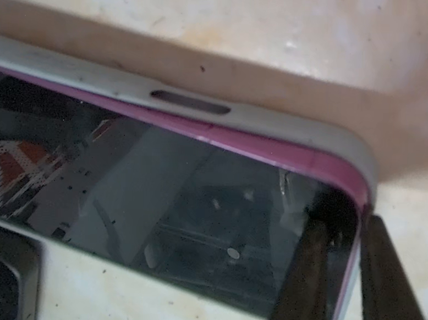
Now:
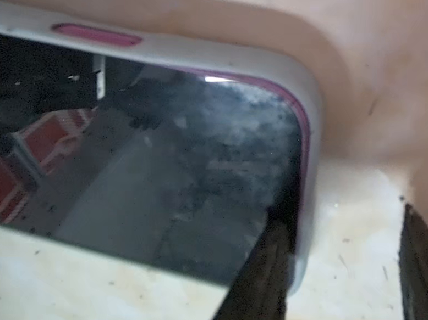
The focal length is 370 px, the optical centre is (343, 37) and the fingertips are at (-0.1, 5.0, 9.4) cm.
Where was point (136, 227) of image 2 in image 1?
[194, 263]
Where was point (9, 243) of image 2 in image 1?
[78, 262]
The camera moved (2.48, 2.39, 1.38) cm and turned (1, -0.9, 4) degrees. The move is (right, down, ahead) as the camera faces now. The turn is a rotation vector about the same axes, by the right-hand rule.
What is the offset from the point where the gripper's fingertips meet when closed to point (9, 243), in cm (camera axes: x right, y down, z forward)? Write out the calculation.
Same point in image 1: (78, 262)
Lens distortion: small
With the camera's turn undone = (78, 262) rotated by (-1, 0.9, -4) degrees = (100, 286)
Shift in x = 100 - 9 = 91 px
Pixels from centre = 100 - 343 = -243 px
Depth = (focal length * move right - pixels from centre * move ahead) / shift = (370 * 2.48 - (-243) * 1.38) / 91 = (917.6 - (-335.34)) / 91 = 1252.94 / 91 = 13.8 cm
Right of the camera ≈ -12.5 cm
Down from the camera ≈ 7.3 cm
From the fingertips = (right, down, depth) - fingertips = (-12.5, 7.3, 13.8) - (-0.1, 5.0, 9.4) = (-12.4, 2.3, 4.4) cm
If I closed now, would that point be between the fingertips? no
